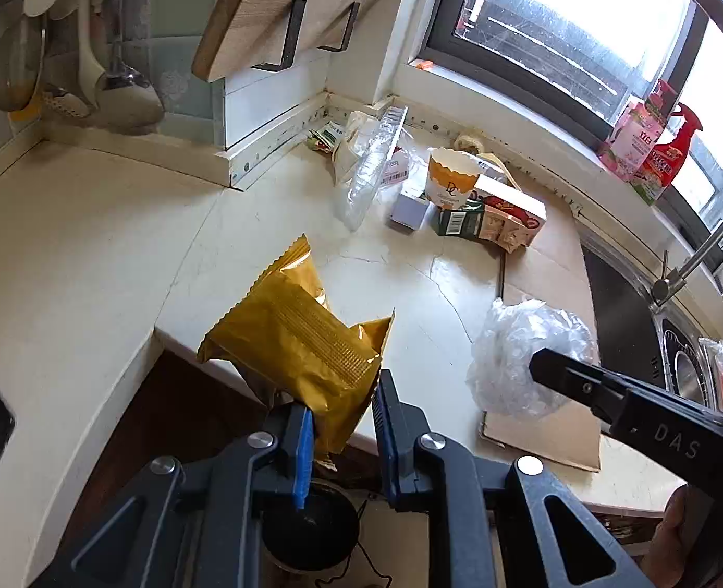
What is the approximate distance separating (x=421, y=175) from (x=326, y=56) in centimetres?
25.8

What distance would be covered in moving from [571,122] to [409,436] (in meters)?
0.757

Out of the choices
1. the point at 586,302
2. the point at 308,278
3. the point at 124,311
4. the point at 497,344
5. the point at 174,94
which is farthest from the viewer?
the point at 586,302

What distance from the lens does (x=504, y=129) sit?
1.670 feet

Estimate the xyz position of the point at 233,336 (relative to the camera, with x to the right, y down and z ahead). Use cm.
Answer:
(-4.5, 1.5, 10.7)

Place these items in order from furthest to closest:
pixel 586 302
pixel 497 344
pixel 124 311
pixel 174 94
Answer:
1. pixel 586 302
2. pixel 174 94
3. pixel 124 311
4. pixel 497 344

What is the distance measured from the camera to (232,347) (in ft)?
0.347

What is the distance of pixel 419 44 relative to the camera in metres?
0.500

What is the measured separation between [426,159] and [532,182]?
0.233 metres

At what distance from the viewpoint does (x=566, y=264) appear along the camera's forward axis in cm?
40.2

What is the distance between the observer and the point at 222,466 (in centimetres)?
6.4

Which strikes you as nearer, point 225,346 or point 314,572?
point 225,346

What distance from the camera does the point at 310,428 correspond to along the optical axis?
0.089m

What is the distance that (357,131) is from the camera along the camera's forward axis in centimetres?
34.7

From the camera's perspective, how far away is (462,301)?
317 mm

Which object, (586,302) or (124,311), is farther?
(586,302)

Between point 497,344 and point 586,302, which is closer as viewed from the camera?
point 497,344

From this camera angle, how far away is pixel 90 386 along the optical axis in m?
0.179

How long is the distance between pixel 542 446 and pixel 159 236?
0.421 metres

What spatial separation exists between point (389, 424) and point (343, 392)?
0.019 meters

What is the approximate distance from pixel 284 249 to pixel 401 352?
14.6 cm

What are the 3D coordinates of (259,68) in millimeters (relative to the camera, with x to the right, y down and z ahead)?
(-94, -219, 243)

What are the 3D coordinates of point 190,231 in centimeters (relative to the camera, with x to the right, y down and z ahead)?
(-17.2, -6.4, 28.8)
